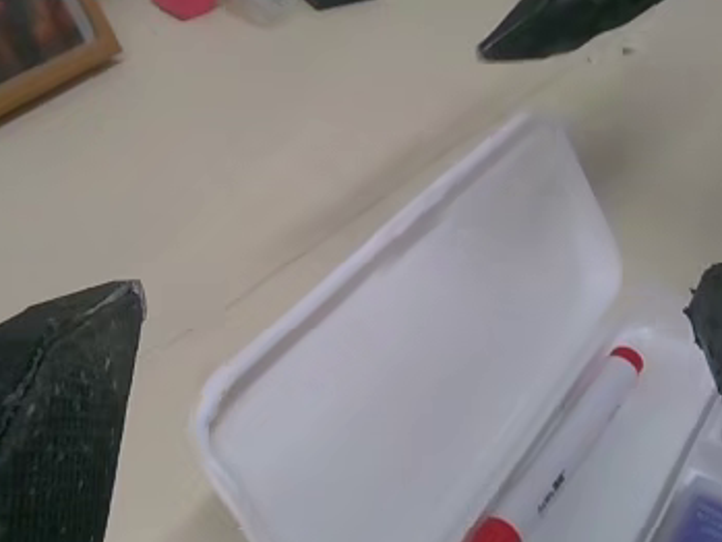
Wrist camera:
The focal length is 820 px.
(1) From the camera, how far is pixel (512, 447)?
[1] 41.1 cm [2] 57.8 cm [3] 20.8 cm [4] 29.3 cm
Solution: 4
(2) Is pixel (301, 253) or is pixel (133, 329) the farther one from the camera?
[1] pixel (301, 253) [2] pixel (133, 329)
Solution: 1
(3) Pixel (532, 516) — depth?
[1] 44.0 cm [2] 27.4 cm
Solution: 2
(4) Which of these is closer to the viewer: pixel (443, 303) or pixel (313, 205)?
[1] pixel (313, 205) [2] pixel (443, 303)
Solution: 2
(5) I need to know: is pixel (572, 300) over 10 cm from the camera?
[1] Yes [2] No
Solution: 1
